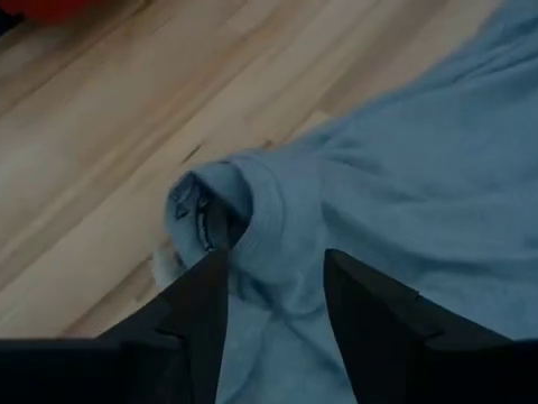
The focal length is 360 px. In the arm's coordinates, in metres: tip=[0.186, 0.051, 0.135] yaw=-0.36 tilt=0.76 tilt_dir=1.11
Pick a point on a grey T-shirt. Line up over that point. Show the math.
Grey T-shirt: at (424, 191)
Where the gripper would land: (244, 320)
Gap right in the image ≈ 0.139 m
Gap up in the image ≈ 0.095 m
Image right, in the arm's axes = (cos(yaw), sin(yaw)) = (cos(-0.36), sin(-0.36)) = (0.936, -0.352)
Image up, in the arm's axes = (-sin(yaw), cos(yaw)) = (0.352, 0.936)
Move = gap right · image right + gap up · image up = 0.139 · (0.936, -0.352) + 0.095 · (0.352, 0.936) = (0.164, 0.040) m
Target = tip + move = (0.186, 0.051) + (0.164, 0.040) = (0.350, 0.091) m
Distance to move = √(0.164² + 0.040²) = 0.169 m
Already lined up (within 0.02 m)? 0.169 ≥ 0.02, so no
